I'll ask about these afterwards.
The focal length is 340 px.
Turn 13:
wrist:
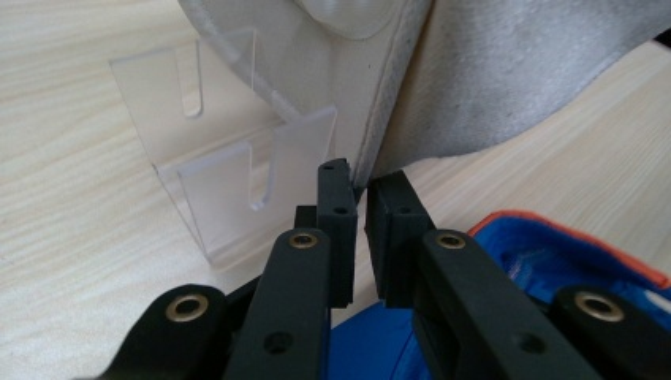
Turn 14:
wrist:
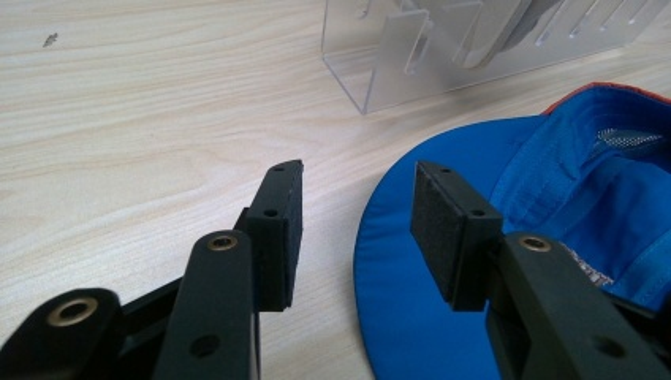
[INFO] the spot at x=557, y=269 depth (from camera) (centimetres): 6.4
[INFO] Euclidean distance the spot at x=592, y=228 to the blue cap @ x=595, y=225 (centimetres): 0.2
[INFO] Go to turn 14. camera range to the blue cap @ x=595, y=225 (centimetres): 17.7
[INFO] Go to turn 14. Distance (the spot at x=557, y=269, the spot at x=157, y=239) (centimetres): 16.0
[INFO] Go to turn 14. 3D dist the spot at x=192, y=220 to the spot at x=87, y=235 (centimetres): 4.6
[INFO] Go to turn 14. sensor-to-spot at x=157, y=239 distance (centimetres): 16.2
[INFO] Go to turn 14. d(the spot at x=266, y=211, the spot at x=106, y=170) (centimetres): 14.4
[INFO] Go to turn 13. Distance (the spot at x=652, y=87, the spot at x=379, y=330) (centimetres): 38.1
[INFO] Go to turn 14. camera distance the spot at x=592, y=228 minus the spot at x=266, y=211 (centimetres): 9.5
